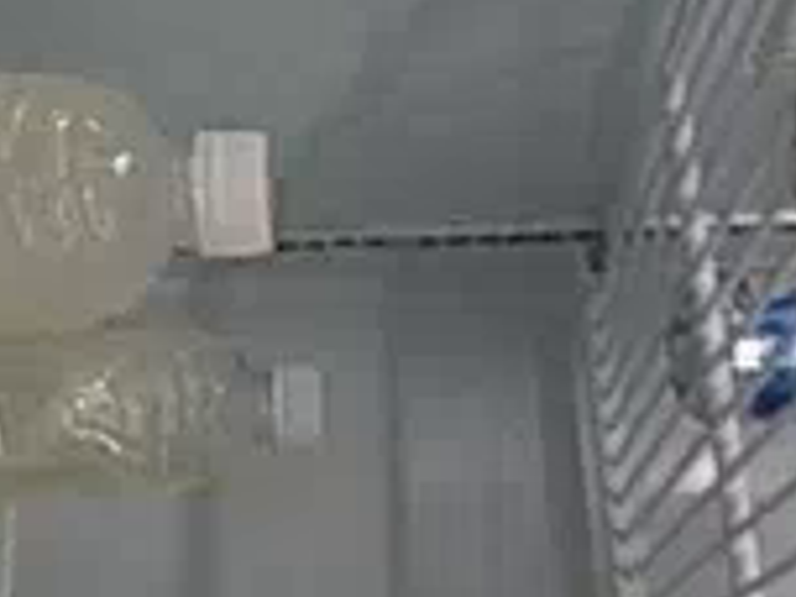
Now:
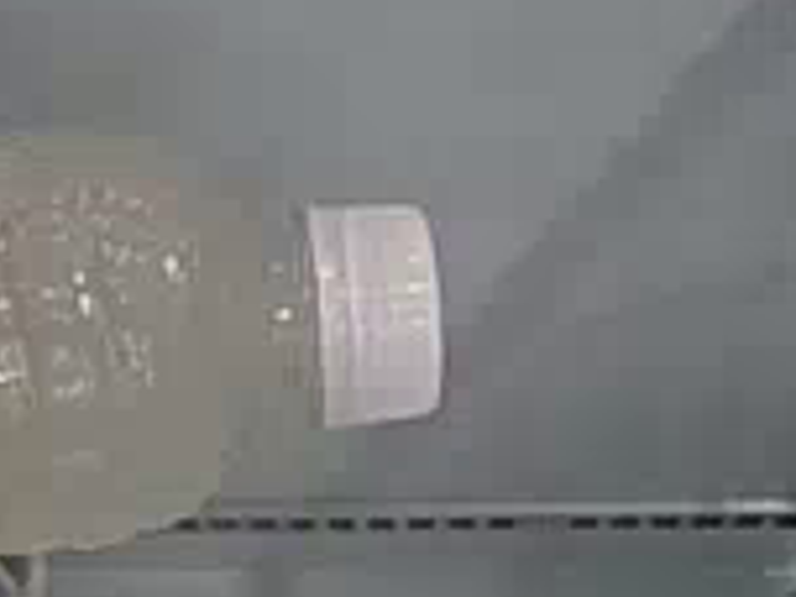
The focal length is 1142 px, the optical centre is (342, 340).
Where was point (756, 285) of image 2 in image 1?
[528, 79]
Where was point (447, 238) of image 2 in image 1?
[313, 53]
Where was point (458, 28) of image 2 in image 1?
out of view
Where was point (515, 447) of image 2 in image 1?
[376, 189]
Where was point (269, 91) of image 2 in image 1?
out of view
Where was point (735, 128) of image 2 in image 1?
out of view
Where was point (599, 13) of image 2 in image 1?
out of view
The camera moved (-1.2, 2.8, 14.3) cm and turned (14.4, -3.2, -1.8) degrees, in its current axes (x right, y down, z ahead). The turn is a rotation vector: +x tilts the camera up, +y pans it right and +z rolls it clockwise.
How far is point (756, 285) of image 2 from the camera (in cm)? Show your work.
Same point in image 1: (528, 79)
Lens distortion: small
Corrected for the turn = (528, 79) rotated by (-14.4, 3.2, 1.8) degrees = (593, 376)
Parallax in x = 593 − 756 = -163 px
Pixels from centre = 593 − 342 = 251 px
Depth = (focal length × move right − pixels from centre × move ahead) ÷ parallax = (1142 × (-1.2) − 251 × 14.3) ÷ (-163) = (-1370.4 − 3589.3) ÷ (-163) = -4959.7 ÷ (-163) = 30.4 cm
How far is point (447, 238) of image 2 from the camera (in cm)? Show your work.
Same point in image 1: (313, 53)
Lens distortion: small
Corrected for the turn = (313, 53) rotated by (-14.4, 3.2, 1.8) degrees = (381, 346)
Parallax in y = 346 − 238 = 108 px
Pixels from centre = 346 − 340 = 6 px
Depth = (focal length × move down − pixels from centre × move ahead) ÷ parallax = (1142 × 2.8 − 6 × 14.3) ÷ 108 = (3197.6 − 85.8) ÷ 108 = 3111.8 ÷ 108 = 28.8 cm
